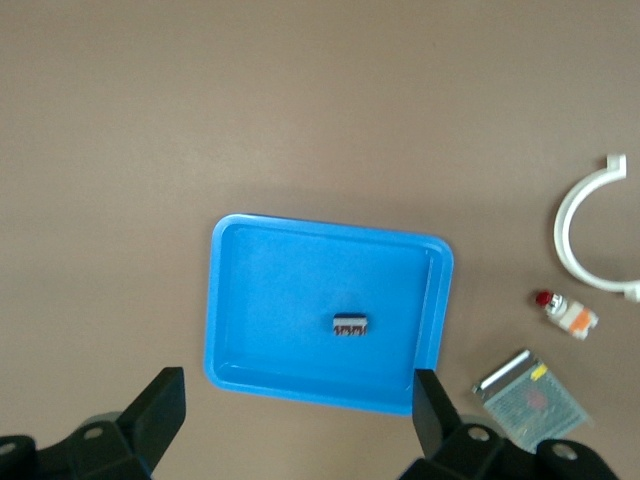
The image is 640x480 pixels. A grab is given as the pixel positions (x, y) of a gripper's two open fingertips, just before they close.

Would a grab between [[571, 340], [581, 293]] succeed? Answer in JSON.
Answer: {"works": true}

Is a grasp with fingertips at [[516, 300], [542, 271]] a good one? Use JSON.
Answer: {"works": false, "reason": "misses"}

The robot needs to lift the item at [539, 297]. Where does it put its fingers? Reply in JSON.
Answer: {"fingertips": [[548, 325], [574, 293]]}

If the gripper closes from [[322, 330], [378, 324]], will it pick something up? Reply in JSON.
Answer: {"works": true}

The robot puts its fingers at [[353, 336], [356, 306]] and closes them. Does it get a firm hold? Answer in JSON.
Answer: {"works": true}

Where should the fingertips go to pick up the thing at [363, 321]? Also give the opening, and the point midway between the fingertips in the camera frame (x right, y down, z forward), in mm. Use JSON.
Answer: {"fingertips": [[331, 309], [361, 337]], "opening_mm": 62, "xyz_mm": [34, 116, 567]}

